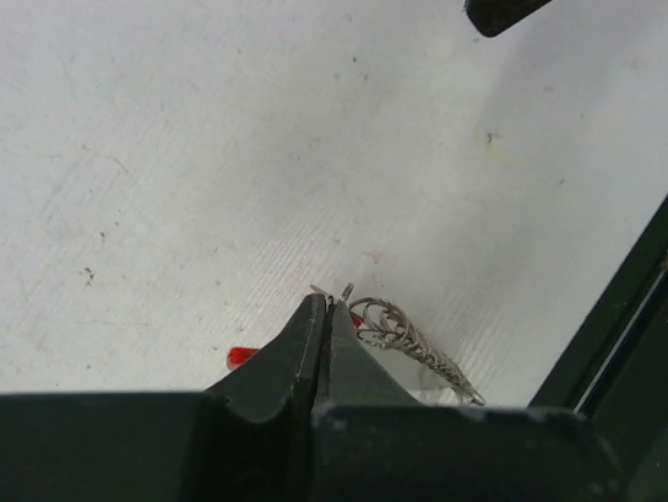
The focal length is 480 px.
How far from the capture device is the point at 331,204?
0.295 meters

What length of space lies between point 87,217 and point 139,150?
0.053 metres

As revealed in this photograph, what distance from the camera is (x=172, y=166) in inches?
11.94

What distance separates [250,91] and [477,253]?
0.172m

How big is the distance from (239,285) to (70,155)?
0.138 meters

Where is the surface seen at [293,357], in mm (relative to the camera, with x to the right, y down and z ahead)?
(-8, 21, 96)

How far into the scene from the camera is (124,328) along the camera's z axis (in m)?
0.297

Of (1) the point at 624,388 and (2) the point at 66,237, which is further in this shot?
(2) the point at 66,237

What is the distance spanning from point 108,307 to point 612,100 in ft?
1.097

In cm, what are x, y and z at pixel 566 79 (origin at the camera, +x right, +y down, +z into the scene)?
(14.3, -10.5, 29.2)

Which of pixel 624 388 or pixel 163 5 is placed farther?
pixel 163 5

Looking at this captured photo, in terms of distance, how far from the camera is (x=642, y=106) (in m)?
0.288

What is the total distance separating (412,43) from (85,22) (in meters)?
0.212

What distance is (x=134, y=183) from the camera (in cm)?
30.4

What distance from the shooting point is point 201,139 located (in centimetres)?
30.3

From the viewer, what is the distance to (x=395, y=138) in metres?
0.295

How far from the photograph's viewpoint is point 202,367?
292 millimetres

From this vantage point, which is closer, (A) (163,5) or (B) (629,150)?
(B) (629,150)

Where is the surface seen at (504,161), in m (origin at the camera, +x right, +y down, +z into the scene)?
(0.103, -0.054, 0.290)

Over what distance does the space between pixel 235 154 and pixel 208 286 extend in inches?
3.29

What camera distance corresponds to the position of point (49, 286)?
11.90 inches
